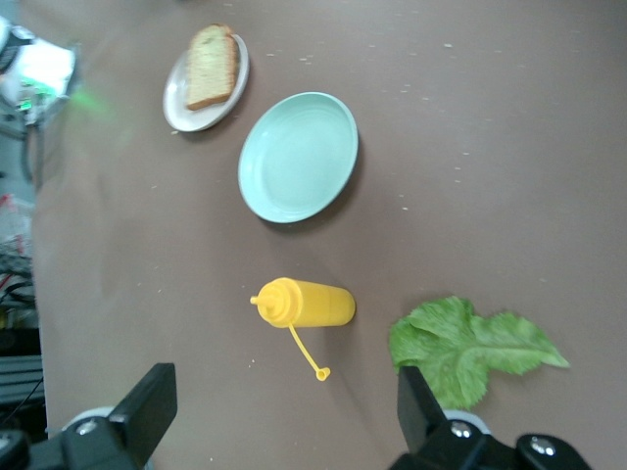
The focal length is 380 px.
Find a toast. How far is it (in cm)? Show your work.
Position in the image: (212, 54)
Endpoints: (209, 105), (214, 24)
Apparent span = sqrt((214 - 209)^2 + (105 - 24)^2) = 81 px
Real span: about 14.4 cm
Distance = focal length * real span / apparent span = 380 * 14.4 / 81 = 67.6 cm
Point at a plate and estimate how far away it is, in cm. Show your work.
Position in the image: (299, 152)
Endpoints: (249, 206), (347, 108)
Apparent span = sqrt((347 - 249)^2 + (206 - 108)^2) = 139 px
Real span: about 20.0 cm
Distance = focal length * real span / apparent span = 380 * 20.0 / 139 = 54.7 cm
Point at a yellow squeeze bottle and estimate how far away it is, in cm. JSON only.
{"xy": [288, 303], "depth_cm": 35.2}
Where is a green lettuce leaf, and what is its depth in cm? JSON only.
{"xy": [452, 343], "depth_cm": 40.3}
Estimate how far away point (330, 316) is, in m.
0.421
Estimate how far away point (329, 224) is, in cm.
52.1
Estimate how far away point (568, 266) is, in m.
0.374
